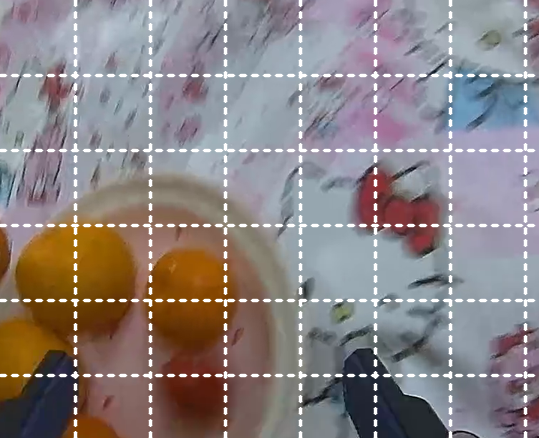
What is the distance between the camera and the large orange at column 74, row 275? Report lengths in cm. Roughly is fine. 18 centimeters
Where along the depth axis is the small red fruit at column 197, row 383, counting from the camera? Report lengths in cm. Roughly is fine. 18 centimeters
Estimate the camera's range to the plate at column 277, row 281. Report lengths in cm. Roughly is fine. 17 centimeters
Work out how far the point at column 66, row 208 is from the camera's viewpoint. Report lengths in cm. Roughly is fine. 24 centimeters
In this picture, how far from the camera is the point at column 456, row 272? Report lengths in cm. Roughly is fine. 16 centimeters
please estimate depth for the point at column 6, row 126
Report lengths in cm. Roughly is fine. 30 centimeters
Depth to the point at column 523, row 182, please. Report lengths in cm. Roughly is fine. 16 centimeters
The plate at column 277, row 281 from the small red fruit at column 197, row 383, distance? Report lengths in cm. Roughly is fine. 6 centimeters
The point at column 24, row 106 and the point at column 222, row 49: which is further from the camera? the point at column 24, row 106
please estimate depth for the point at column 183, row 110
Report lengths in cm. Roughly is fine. 25 centimeters
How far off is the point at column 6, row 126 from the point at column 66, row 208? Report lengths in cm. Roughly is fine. 13 centimeters
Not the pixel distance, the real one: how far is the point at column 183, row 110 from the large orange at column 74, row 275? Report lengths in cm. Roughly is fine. 11 centimeters
